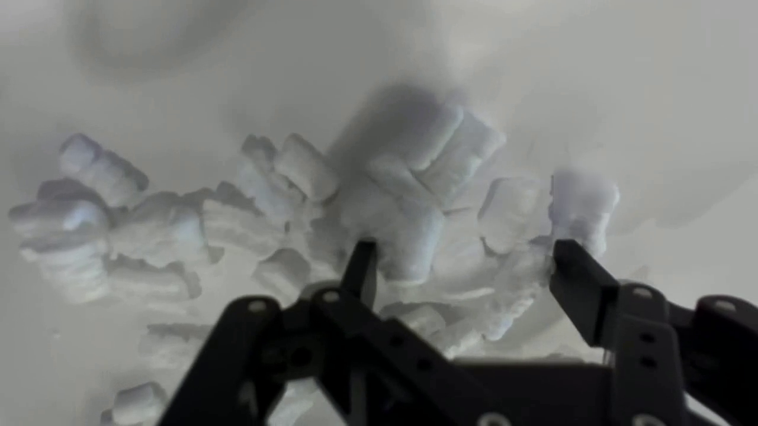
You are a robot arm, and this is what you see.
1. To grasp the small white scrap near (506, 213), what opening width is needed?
19 millimetres
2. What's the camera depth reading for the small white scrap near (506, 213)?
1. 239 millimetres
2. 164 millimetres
2
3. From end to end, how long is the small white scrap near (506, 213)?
30 millimetres
